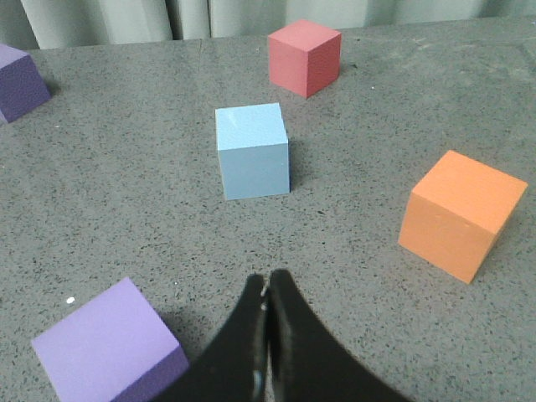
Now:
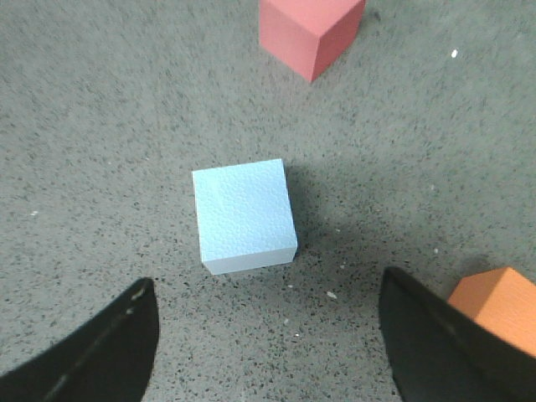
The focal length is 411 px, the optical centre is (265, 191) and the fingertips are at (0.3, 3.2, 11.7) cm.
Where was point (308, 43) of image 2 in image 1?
[300, 61]
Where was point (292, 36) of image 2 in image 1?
[290, 60]
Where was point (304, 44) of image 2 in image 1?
[298, 64]
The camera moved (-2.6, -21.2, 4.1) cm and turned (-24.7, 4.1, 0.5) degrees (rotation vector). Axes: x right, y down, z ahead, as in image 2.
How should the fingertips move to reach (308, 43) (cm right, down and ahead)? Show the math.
In image 1: (300, 61)
Lens distortion: small
Corrected for the turn = (300, 61) rotated by (24.7, -4.1, -0.5) degrees = (273, -181)
Disparity in y = -181 - 43 = -224 px
Pixels from centre = -181 - 191 = -372 px
Depth = (focal length * move down - pixels from centre * move ahead) / disparity = (411 * (-21.2) - (-372) * 4.1) / (-224) = (-8713.2 - (-1525.2)) / (-224) = -7188 / (-224) = 32.1 cm
Right of the camera: about 3.3 cm
Down from the camera: about -11.4 cm
Offset = (right, down, depth) - fingertips = (3.3, -11.4, 32.1) - (0.3, 3.2, 11.7) = (3.0, -14.6, 20.4) cm
Between the fingers? no
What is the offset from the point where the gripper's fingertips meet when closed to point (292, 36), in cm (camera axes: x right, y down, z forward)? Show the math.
In image 1: (290, 60)
Lens distortion: small
Corrected for the turn = (290, 60) rotated by (24.7, -4.1, -0.5) degrees = (261, -184)
Disparity in y = -184 - 36 = -220 px
Pixels from centre = -184 - 191 = -375 px
Depth = (focal length * move down - pixels from centre * move ahead) / disparity = (411 * (-21.2) - (-375) * 4.1) / (-220) = (-8713.2 - (-1537.5)) / (-220) = -7175.7 / (-220) = 32.6 cm
Right of the camera = (x - centre x) * depth / focal length = (292 - 265) * 32.6 / 411 = 2.1 cm
Down from the camera = (y - centre y) * depth / focal length = (36 - 191) * 32.6 / 411 = -12.3 cm
Offset = (right, down, depth) - fingertips = (2.1, -12.3, 32.6) - (0.3, 3.2, 11.7) = (1.8, -15.5, 20.9) cm
Between the fingers? no
